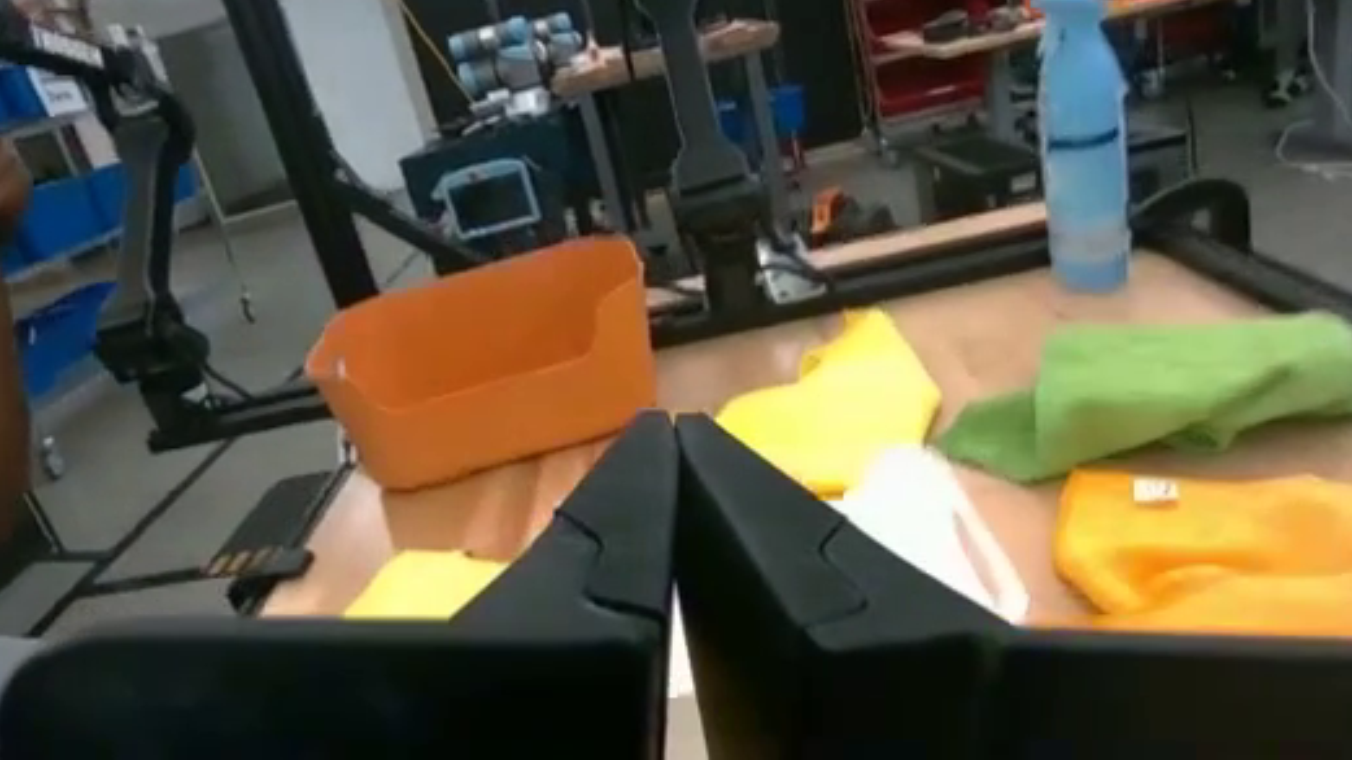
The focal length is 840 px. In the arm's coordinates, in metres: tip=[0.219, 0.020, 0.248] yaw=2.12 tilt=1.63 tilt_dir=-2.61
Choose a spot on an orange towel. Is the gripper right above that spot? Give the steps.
Orange towel: pixel (1288, 553)
Going straight down, the gripper lands: below the picture
Error right in the picture ≈ 0.231 m
Error up in the picture ≈ 0.216 m
Picture right, in the arm's axes = (cos(yaw), sin(yaw)) = (cos(2.12), sin(2.12)) = (-0.522, 0.853)
Picture up, in the arm's axes = (-sin(yaw), cos(yaw)) = (-0.853, -0.522)
Move = error right × picture right + error up × picture up = 0.231 × (-0.522, 0.853) + 0.216 × (-0.853, -0.522) = (-0.305, 0.084) m
Target = tip + move = (0.219, 0.020) + (-0.305, 0.084) = (-0.086, 0.104) m
Distance to move = √((-0.305)² + 0.084²) = 0.316 m
Lined up (within 0.02 m)? 0.316 ≥ 0.02, so no
